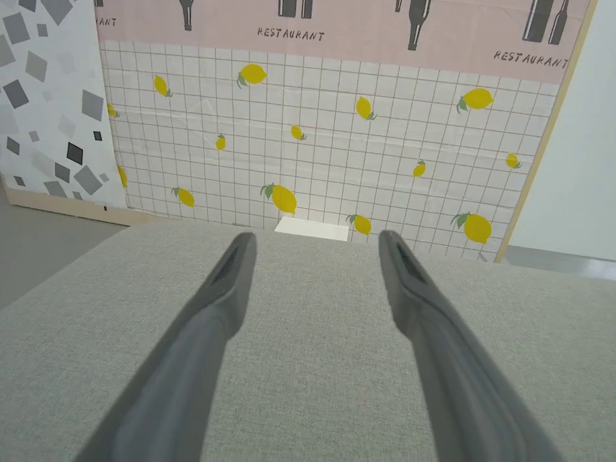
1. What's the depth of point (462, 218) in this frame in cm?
approx. 94.2 cm
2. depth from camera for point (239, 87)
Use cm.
approx. 88.3 cm
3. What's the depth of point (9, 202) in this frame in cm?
approx. 126.9 cm
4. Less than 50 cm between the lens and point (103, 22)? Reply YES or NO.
NO
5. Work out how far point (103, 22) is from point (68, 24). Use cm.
approx. 12.0 cm
